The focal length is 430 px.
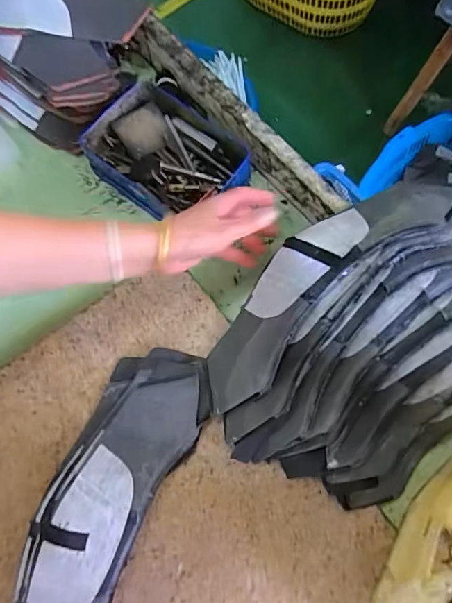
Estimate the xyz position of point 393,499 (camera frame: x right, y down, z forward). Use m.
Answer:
(0.166, 0.198, 0.410)

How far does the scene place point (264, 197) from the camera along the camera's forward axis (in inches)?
17.71

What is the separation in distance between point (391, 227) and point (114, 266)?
0.265 meters

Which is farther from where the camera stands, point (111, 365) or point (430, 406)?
point (111, 365)

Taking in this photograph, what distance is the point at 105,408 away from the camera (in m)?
0.446

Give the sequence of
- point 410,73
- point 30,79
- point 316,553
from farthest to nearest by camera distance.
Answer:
point 410,73 → point 30,79 → point 316,553

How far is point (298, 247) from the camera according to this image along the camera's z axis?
42.1cm

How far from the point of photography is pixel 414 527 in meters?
0.363

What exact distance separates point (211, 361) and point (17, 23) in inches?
17.01

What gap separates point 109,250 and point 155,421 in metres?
0.171

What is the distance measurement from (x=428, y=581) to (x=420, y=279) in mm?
256

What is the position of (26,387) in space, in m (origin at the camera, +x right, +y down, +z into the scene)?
(-0.207, 0.093, 0.462)

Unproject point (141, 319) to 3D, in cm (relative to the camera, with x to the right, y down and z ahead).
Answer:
(-9.2, 2.2, 48.2)

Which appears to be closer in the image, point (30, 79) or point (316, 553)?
point (316, 553)

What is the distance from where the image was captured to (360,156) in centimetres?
148.3

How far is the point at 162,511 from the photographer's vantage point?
416 mm

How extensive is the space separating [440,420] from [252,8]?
1670 mm

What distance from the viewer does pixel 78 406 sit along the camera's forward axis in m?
0.456

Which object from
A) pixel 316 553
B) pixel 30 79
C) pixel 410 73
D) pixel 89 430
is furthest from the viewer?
pixel 410 73

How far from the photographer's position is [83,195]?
1.849 feet

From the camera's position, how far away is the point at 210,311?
0.484m

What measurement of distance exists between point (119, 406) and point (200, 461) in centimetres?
9.9
